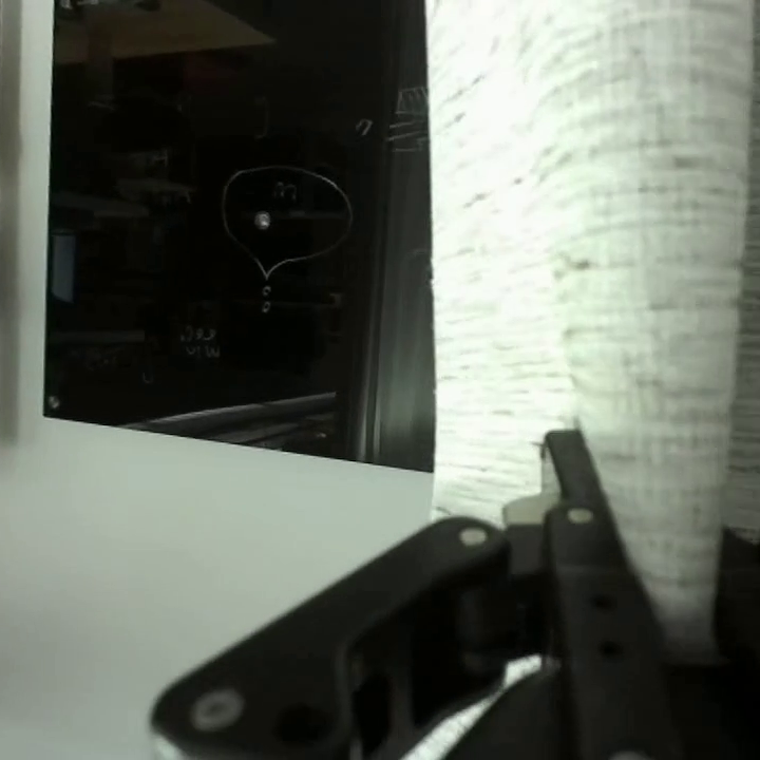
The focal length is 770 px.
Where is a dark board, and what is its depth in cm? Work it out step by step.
Location: (231, 222)
Edge pixels: (238, 48), (238, 442)
Span in pixels = 442 - 48 = 394 px
Physical span ≈ 82.3 cm
Distance = focal length · physical span / span in pixels = 770 · 82.3 / 394 = 160.8 cm
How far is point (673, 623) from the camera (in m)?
0.107
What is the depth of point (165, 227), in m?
1.679
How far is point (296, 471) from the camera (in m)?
1.620
